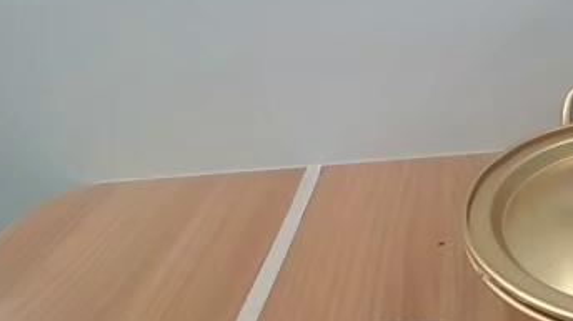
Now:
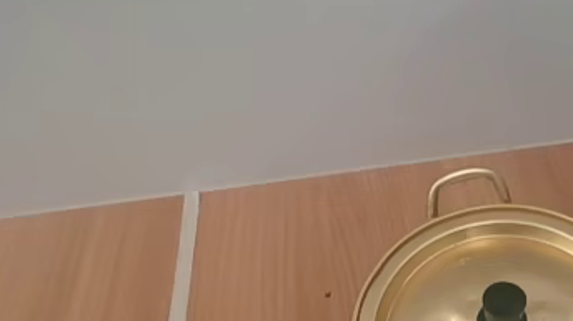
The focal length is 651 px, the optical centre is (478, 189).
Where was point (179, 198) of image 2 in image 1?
[300, 170]
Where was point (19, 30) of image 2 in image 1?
out of view
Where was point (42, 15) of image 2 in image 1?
out of view
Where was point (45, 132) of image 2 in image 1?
[190, 77]
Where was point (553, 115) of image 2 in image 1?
out of view
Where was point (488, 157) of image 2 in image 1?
out of view
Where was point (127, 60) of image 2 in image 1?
out of view
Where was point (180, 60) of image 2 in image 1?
out of view
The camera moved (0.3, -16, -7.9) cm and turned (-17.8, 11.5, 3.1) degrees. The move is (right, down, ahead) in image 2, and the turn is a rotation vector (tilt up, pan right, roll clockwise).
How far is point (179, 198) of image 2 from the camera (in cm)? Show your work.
Same point in image 1: (300, 170)
Lens distortion: small
Corrected for the turn = (300, 170) rotated by (17.8, -11.5, -3.1) degrees = (125, -37)
Parallax in y = -37 - 198 = -235 px
Pixels from centre = -37 - 189 = -226 px
Depth = (focal length * move down - pixels from centre * move ahead) / parallax = (651 * (-16) - (-226) * (-7.9)) / (-235) = (-10416 - 1785.4) / (-235) = -12201.4 / (-235) = 51.9 cm
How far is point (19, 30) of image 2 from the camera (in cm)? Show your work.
Same point in image 1: out of view, so can't triangulate
Estimated depth: about 39.1 cm
